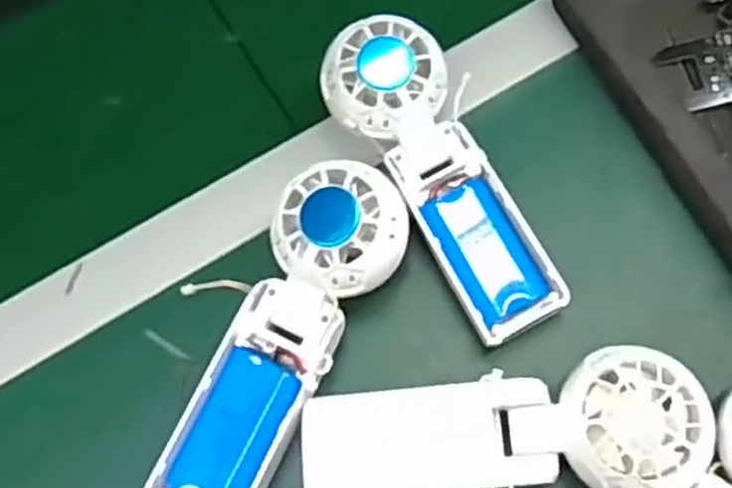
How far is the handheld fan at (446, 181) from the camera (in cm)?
39.3
